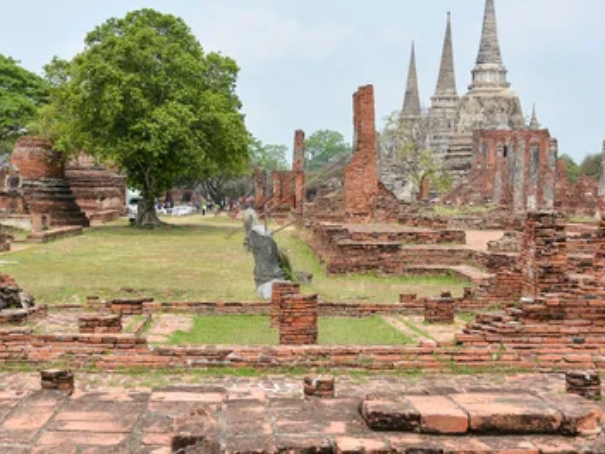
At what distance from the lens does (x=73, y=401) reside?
4181 millimetres

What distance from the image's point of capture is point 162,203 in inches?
1981

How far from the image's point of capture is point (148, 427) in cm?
380

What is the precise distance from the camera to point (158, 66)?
25.6 meters

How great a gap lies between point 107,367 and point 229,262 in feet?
29.5

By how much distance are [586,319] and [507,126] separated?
5310 centimetres

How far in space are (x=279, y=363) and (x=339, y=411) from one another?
3.04m

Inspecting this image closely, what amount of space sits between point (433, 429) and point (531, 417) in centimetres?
48

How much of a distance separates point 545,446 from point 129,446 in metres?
1.95

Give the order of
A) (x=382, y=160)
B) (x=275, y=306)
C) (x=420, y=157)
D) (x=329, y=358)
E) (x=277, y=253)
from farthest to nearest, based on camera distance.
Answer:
(x=382, y=160) > (x=420, y=157) > (x=277, y=253) > (x=275, y=306) > (x=329, y=358)

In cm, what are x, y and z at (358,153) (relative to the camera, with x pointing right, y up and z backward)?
(159, 209, -2153)

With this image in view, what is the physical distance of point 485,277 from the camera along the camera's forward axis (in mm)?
12435

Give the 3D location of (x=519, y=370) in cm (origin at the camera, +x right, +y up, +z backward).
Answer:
(202, -134, -703)

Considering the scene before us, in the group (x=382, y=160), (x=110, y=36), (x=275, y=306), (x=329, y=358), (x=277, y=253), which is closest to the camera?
(x=329, y=358)

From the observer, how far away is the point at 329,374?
269 inches

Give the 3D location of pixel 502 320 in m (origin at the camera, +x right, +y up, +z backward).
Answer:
(1.97, -0.92, -7.43)

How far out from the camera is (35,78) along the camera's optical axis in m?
39.8

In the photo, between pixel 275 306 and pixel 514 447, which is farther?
pixel 275 306

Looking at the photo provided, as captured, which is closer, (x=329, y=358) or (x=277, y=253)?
(x=329, y=358)

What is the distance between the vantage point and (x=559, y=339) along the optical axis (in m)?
7.25

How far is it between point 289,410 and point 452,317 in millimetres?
6167

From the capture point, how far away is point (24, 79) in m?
39.0
